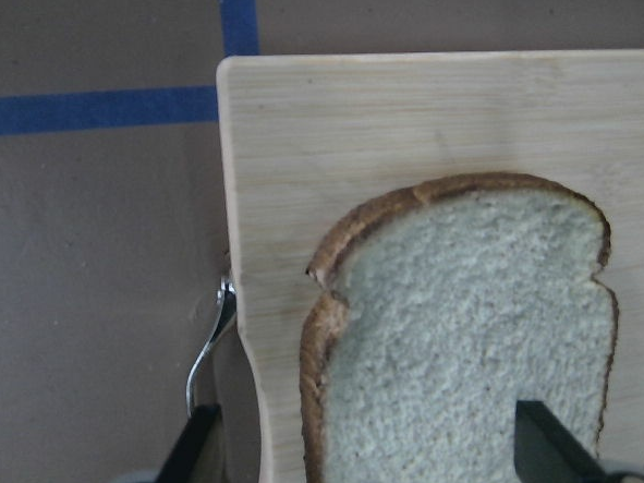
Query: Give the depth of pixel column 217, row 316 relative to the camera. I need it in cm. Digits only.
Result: 16.5
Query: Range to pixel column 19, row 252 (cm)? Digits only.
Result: 14.7
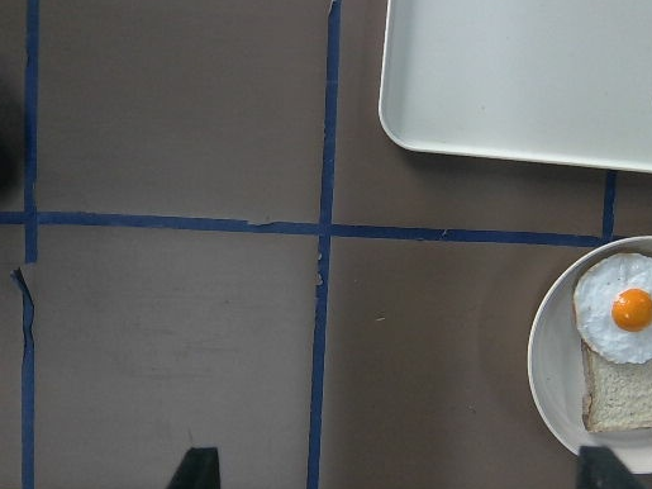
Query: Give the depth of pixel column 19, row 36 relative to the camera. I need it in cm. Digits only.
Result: 48.3
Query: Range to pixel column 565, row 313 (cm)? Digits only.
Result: 48.9
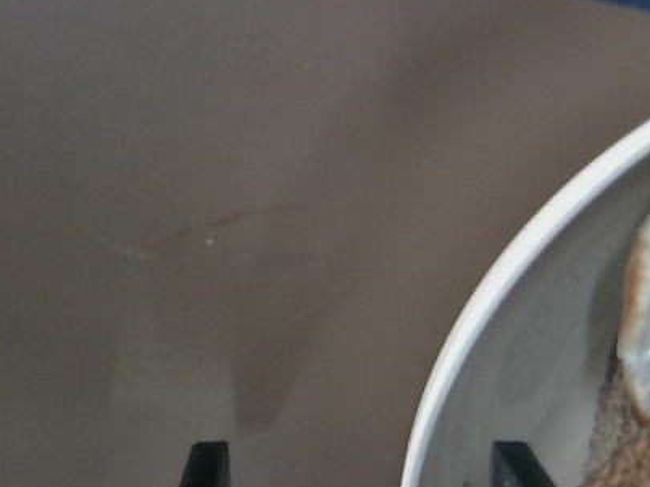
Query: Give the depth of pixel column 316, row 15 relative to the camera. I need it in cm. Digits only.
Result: 13.8
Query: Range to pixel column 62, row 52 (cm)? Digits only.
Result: 13.3
